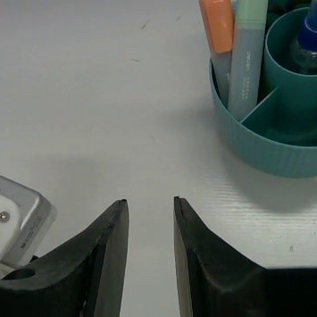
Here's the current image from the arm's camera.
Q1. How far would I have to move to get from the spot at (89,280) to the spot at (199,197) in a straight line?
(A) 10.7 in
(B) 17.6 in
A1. (A)

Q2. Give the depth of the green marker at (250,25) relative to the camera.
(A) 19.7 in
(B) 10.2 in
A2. (B)

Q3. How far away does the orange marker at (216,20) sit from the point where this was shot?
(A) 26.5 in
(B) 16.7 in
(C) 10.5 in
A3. (C)

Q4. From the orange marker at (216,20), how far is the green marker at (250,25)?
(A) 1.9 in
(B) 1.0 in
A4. (B)

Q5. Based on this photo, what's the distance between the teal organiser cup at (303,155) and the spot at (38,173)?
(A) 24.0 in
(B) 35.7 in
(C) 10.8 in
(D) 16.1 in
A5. (C)

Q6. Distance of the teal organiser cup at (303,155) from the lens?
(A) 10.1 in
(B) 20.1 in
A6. (A)

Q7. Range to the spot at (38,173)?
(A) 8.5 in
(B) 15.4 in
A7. (B)

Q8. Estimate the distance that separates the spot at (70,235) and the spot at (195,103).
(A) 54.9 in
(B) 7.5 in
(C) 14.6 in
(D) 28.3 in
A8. (B)

